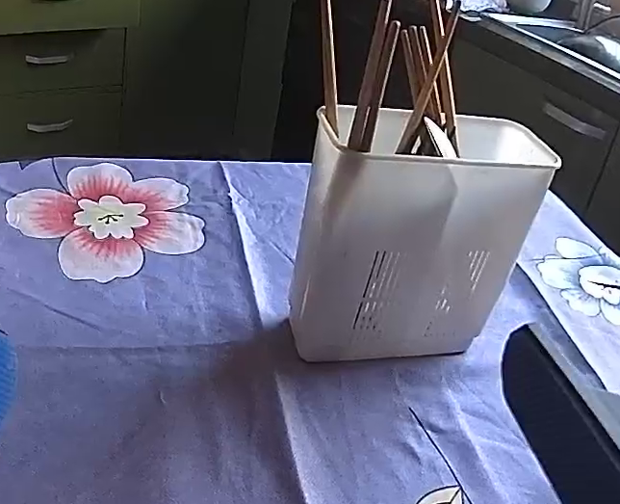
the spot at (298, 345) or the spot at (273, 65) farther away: The spot at (273, 65).
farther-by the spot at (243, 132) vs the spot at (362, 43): 63 centimetres.
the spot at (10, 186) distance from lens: 48 centimetres.
